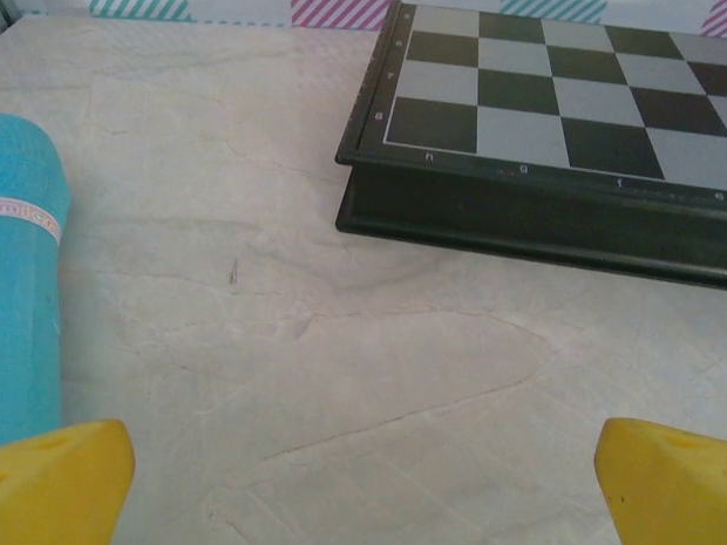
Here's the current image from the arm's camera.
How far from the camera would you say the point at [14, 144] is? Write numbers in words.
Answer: Nineteen centimetres.
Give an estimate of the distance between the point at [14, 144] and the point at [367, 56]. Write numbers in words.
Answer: Twenty-four centimetres.
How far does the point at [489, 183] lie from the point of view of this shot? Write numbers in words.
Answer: Nineteen centimetres.
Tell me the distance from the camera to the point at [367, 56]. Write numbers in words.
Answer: Thirty-four centimetres.
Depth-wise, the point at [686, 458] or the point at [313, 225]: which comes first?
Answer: The point at [686, 458].
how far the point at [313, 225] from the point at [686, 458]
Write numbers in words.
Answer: Eighteen centimetres.
